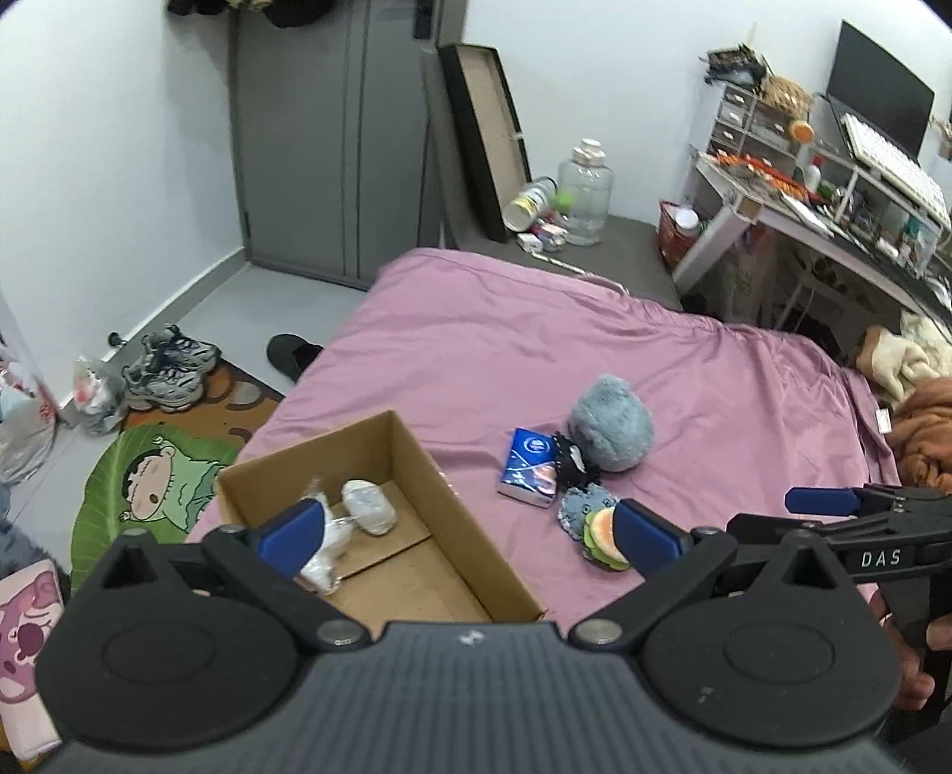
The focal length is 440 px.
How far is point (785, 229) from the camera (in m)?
0.553
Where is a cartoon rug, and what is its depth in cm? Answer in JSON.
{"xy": [154, 482], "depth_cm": 84.2}
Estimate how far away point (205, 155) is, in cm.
110.7
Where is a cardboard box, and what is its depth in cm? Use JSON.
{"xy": [417, 470], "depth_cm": 34.8}
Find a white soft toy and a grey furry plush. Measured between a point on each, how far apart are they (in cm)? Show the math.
White soft toy: at (368, 506), depth ≈ 34.6 cm
Grey furry plush: at (610, 423), depth ≈ 40.4 cm
Gap across the image ≈ 22.4 cm
Depth gap = 40.4 − 34.6 = 5.8 cm
Straight-line distance = √(gap across the image² + depth gap²) = √(22.4² + 5.8²) = 23.1 cm
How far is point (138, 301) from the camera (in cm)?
106.6
